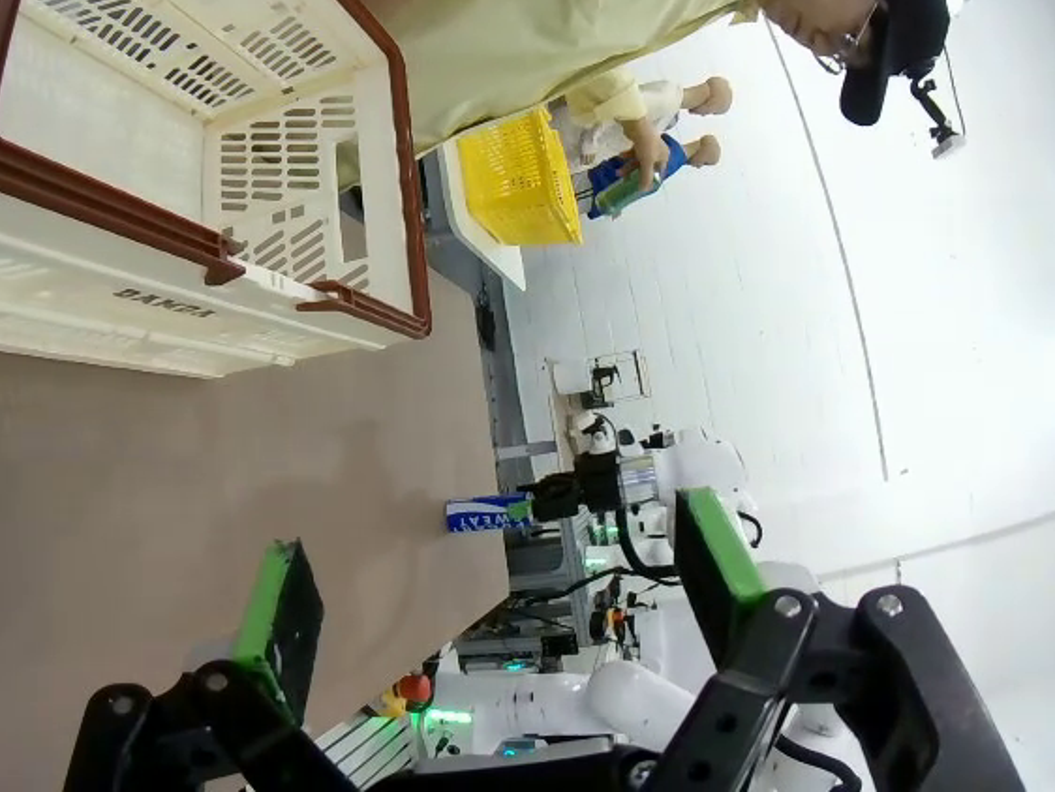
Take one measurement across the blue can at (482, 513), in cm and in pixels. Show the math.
Physical size ≈ 12.4 cm
Edge pixels: (447, 515), (530, 511)
Size in the image = √((530 − 447)² + (515 − 511)²) = 83 px
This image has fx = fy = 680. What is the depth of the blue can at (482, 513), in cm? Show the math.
Depth = focal length × physical size / size in the image = 680 × 12.4 / 83 = 101.6 cm
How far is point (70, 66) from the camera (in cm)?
41.8
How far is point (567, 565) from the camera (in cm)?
272.3
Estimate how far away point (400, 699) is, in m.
0.876
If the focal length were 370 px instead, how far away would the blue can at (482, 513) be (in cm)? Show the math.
Depth = focal length × physical size / size in the image = 370 × 12.4 / 83 = 55.3 cm
